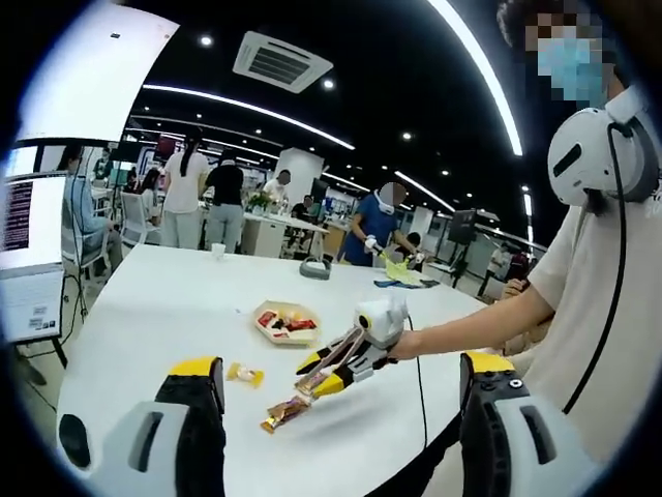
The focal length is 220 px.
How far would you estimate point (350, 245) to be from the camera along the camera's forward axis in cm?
186.3

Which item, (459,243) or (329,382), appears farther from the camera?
(459,243)

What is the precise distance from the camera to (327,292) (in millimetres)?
993

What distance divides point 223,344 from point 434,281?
77.05 inches

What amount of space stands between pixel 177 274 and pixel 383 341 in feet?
2.55

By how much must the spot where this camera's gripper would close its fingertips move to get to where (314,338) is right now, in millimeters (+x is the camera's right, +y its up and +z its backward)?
(-63, -186, -472)

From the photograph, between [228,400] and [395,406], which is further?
[395,406]

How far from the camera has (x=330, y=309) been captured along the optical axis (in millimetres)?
840

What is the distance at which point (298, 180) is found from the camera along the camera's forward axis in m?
5.71

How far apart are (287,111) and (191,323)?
4.08 metres

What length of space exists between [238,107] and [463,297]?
202.19 inches

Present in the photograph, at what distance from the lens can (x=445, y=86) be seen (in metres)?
1.69

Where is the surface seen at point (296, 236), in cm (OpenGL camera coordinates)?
(-92.4, 42.1, -482.7)

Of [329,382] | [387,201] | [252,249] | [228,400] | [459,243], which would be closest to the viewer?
[329,382]

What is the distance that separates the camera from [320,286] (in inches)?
41.18

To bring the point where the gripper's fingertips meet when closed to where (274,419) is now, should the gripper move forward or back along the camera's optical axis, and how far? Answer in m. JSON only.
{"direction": "forward", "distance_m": 0.168}

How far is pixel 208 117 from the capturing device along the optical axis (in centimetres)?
403.0

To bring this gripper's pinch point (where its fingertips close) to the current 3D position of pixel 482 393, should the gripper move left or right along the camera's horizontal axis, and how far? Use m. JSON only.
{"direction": "right", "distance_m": 0.063}

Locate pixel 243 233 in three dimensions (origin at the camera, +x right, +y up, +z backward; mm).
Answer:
(-1492, 348, -3241)

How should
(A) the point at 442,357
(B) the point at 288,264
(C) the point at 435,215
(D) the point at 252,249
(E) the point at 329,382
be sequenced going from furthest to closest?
(C) the point at 435,215 → (D) the point at 252,249 → (B) the point at 288,264 → (A) the point at 442,357 → (E) the point at 329,382

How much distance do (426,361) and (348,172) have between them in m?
5.78

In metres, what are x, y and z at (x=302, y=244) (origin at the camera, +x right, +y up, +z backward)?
(-0.794, 0.239, -4.909)

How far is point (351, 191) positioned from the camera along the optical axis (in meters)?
5.66

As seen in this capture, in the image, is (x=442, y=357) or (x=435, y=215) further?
(x=435, y=215)

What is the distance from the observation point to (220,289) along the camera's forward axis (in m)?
0.71

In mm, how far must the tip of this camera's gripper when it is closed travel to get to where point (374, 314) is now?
206

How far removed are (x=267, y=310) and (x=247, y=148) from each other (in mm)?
6398
